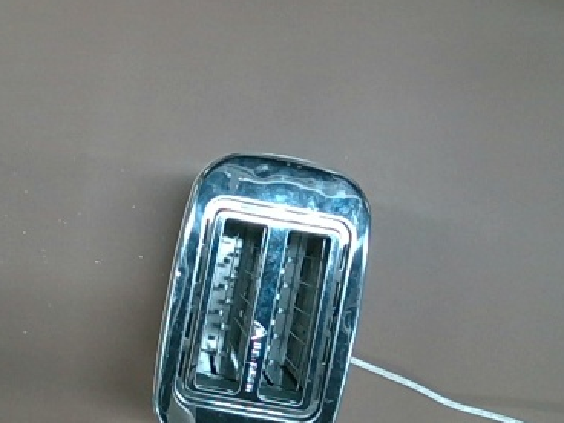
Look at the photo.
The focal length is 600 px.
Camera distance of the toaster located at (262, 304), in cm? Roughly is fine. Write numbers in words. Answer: Forty-seven centimetres.
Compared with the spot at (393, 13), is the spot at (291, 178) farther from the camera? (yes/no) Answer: No.
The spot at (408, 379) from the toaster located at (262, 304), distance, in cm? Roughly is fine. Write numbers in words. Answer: Twenty-eight centimetres.
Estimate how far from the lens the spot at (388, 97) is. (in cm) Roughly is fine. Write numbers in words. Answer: Sixty-nine centimetres.
